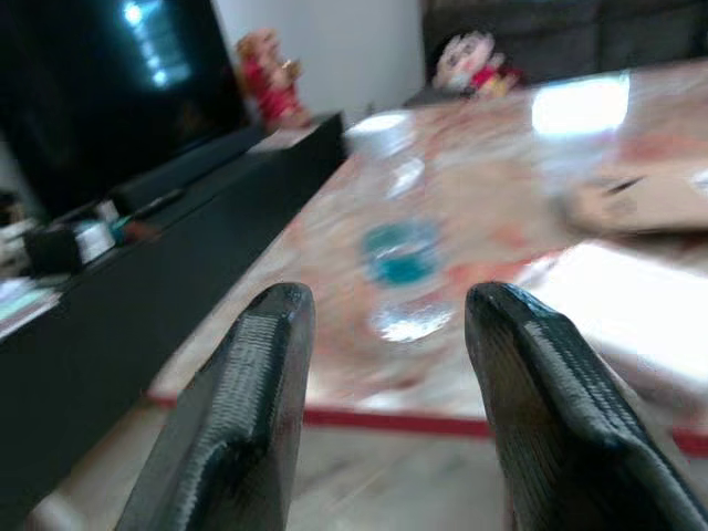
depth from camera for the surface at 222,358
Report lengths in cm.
About 6.4 centimeters.
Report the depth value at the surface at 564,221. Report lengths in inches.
About 15.2 inches.
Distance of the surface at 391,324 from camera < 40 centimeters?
Yes.
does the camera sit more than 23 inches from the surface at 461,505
Yes.
